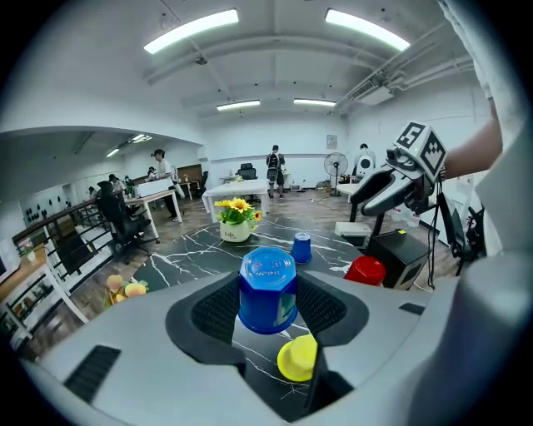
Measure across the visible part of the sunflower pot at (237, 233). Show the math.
Physical size ≈ 12.2 cm
Edge pixels: (220, 232), (249, 231)
Size in the image = sqrt((249 - 220)^2 + (232 - 231)^2) = 29 px
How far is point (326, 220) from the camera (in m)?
2.407
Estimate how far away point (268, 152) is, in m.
4.633
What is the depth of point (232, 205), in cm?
45.9
